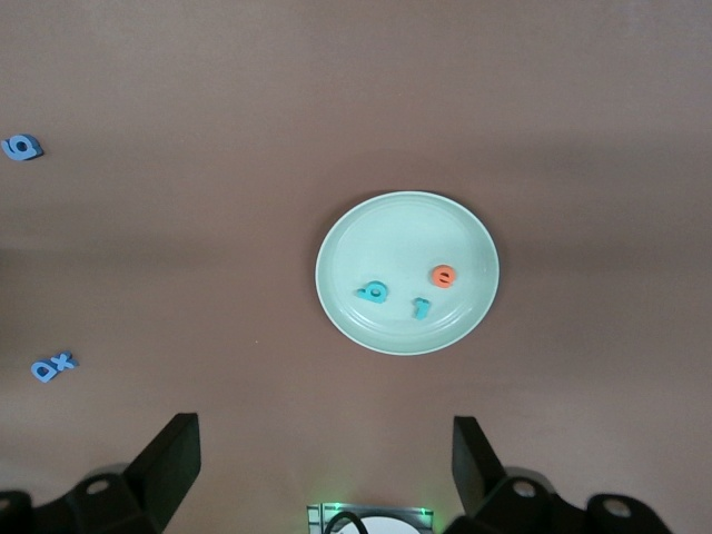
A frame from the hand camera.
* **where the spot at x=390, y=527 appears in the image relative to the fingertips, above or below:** Below.
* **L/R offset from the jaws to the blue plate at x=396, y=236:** 0.055 meters to the right.
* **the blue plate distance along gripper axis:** 0.312 meters.
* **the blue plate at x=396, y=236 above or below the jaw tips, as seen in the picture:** Above.
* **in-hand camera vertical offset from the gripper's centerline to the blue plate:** 0.059 meters up.
